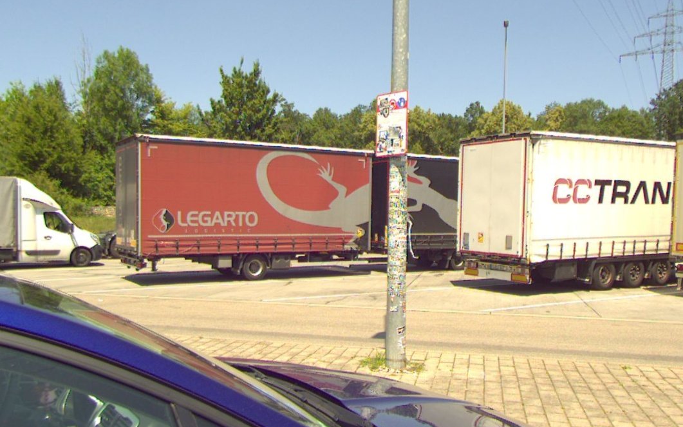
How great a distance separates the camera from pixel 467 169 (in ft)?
58.2

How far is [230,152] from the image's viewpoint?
18.6 meters

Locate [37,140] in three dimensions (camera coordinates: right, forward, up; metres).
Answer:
(-17.60, 36.12, 4.02)

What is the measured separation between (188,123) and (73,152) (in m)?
8.61

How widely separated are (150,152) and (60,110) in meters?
26.1

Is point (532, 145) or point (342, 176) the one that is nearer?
point (532, 145)

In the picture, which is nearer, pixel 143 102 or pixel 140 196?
pixel 140 196

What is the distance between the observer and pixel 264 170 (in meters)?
19.2

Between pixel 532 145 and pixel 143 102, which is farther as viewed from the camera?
pixel 143 102

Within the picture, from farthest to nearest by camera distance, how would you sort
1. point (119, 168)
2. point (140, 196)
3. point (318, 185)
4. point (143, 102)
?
point (143, 102) > point (318, 185) > point (119, 168) > point (140, 196)

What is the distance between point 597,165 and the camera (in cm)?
1752

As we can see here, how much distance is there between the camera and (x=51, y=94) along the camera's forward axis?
4317 cm

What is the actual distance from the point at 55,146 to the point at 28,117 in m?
2.43

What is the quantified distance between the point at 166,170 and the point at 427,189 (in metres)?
9.48

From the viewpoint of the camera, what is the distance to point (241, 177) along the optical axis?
18.8m

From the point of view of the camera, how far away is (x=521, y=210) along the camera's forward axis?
52.9 feet

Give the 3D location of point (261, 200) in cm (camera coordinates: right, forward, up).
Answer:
(-245, 1909, 37)

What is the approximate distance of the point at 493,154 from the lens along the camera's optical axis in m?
16.9

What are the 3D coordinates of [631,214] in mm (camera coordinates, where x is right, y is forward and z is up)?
(8208, 18403, -38)

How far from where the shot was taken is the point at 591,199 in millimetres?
17441

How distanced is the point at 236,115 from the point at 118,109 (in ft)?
26.2

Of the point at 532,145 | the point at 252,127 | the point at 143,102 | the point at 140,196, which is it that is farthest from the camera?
the point at 252,127

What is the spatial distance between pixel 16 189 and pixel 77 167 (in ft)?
52.9
